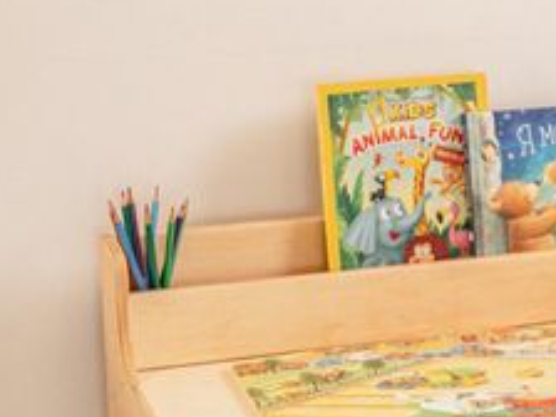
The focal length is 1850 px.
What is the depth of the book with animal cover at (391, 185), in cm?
217.6
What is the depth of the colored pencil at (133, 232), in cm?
206.2
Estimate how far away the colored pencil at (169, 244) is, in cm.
207.4
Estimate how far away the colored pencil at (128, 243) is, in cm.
206.8
